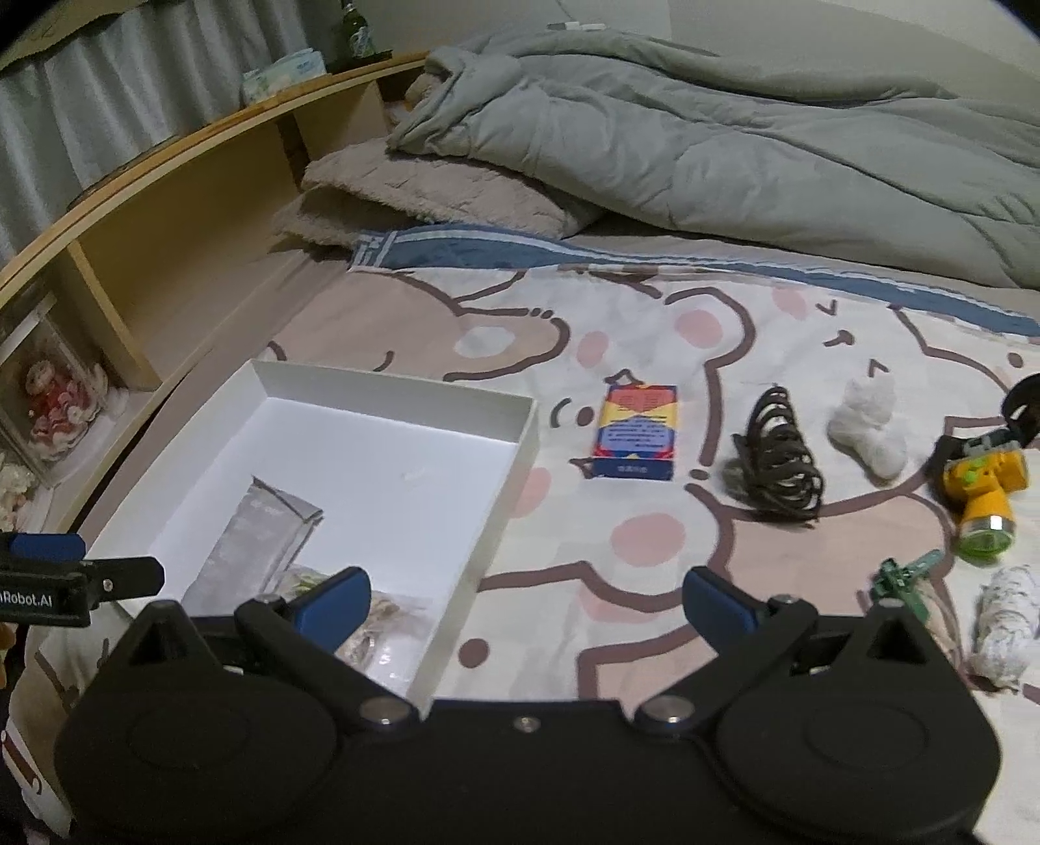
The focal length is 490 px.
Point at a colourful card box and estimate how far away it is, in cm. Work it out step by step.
Location: (637, 433)
Endpoints: (598, 426), (676, 432)
Apparent span = sqrt((676 - 598)^2 + (432 - 426)^2) = 78 px
Actual span ≈ 6.0 cm
Distance from the camera = focal length * actual span / apparent span = 490 * 6.0 / 78 = 37.7 cm
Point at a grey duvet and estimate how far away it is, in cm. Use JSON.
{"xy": [748, 143], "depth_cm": 54.7}
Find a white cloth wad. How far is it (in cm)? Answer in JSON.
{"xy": [868, 423], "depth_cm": 29.9}
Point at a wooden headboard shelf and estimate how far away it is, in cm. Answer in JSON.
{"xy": [163, 215], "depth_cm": 62.8}
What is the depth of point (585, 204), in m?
0.651
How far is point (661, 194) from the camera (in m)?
0.574
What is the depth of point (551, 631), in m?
0.274
